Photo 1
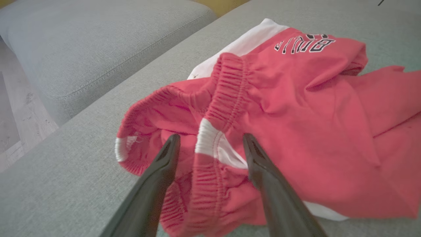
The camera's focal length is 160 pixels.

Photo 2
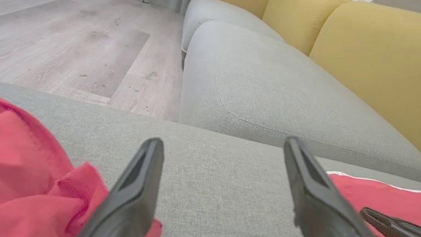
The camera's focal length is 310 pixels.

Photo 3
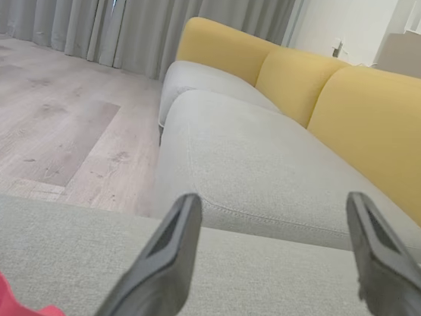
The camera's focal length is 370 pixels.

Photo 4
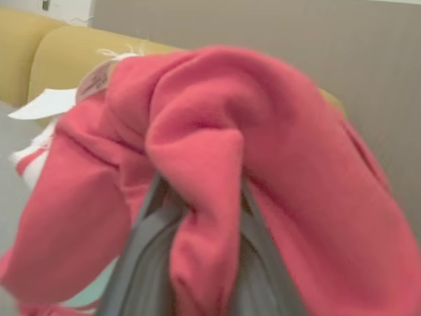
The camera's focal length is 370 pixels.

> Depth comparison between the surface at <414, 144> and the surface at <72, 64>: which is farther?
surface at <72, 64>
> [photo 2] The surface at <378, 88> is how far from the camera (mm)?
1013
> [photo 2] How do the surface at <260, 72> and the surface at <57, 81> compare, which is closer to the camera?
surface at <260, 72>
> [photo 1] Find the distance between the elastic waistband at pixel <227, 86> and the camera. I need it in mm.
104
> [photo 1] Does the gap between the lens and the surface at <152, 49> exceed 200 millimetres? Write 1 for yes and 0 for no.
1
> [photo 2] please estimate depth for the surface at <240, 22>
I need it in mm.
1667
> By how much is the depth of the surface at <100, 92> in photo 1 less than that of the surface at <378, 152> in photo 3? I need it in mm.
728
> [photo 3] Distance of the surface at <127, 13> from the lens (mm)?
3415
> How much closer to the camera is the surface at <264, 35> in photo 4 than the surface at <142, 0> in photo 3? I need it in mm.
2373
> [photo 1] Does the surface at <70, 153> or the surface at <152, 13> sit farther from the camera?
surface at <152, 13>
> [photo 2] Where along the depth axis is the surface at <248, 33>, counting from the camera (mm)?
1296
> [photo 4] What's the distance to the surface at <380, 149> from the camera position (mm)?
825
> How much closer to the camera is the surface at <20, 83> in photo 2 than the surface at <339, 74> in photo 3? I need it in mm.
466
